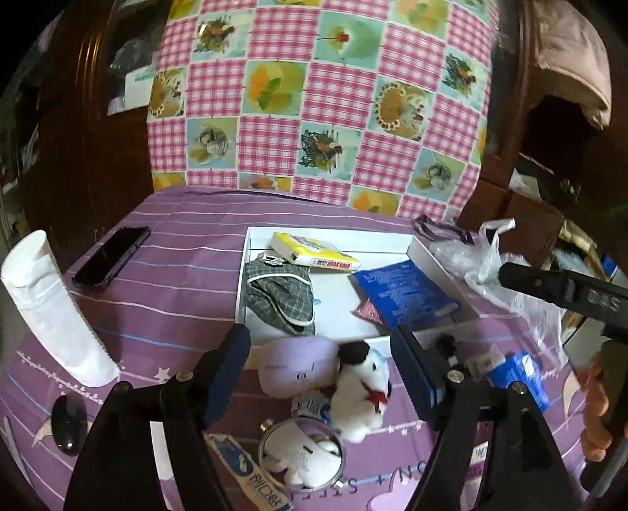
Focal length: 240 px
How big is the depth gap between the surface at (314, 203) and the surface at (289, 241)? 9 in
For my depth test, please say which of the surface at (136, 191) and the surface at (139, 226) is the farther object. The surface at (136, 191)
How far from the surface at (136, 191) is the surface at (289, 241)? 20 in
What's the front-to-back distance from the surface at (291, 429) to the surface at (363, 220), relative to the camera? 13 in
